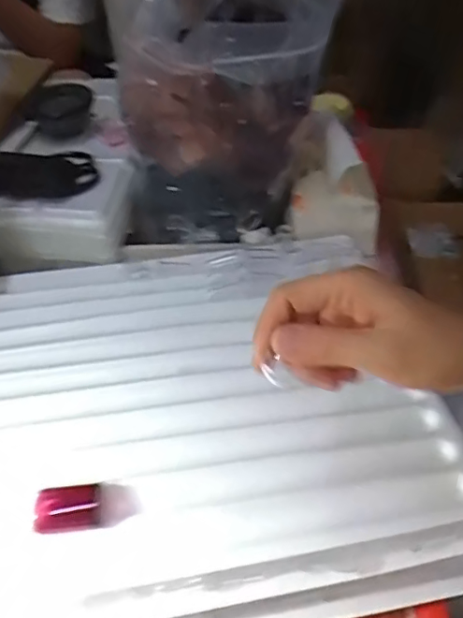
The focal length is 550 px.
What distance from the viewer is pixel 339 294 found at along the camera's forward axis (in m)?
0.28

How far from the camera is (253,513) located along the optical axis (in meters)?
0.35

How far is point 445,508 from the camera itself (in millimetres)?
341

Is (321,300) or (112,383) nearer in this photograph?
(321,300)

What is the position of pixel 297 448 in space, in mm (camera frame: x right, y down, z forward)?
(46, 96, 380)

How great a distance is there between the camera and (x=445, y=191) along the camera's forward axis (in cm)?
150.5

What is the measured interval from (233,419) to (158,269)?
0.19 m

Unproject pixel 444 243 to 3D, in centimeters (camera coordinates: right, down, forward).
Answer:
(48.1, -14.7, 124.5)

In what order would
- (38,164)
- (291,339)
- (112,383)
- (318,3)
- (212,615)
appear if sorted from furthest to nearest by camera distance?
(38,164) > (318,3) > (112,383) > (212,615) > (291,339)

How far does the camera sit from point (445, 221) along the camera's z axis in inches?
53.64

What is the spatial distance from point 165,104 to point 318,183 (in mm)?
183

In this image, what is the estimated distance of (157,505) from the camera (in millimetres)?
349

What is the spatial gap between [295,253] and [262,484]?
0.24 meters

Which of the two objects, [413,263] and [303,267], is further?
[413,263]

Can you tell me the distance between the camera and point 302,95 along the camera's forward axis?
0.50 metres

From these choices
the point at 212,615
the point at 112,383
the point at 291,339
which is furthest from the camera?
the point at 112,383

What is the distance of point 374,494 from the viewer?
0.35 meters

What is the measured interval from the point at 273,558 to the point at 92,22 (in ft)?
3.83

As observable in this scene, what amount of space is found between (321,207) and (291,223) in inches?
1.59

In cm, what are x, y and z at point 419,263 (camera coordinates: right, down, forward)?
(38.9, -9.4, 114.0)

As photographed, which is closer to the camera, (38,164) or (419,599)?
(419,599)

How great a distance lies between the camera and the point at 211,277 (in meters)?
0.51

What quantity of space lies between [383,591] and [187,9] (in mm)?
511
